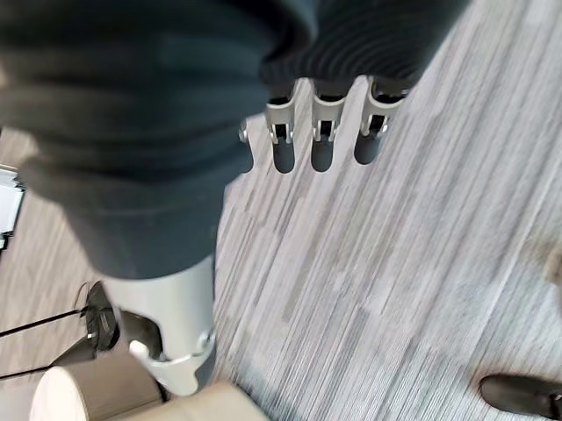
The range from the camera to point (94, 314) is one hundred thirty-three centimetres.
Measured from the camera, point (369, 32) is six centimetres away.
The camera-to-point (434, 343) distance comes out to fifty-six centimetres.
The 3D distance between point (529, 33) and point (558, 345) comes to fifty-nine centimetres.
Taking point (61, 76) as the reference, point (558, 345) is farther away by forty-one centimetres.
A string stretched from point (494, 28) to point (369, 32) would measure seventy-seven centimetres.
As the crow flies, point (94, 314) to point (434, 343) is one hundred forty-one centimetres.
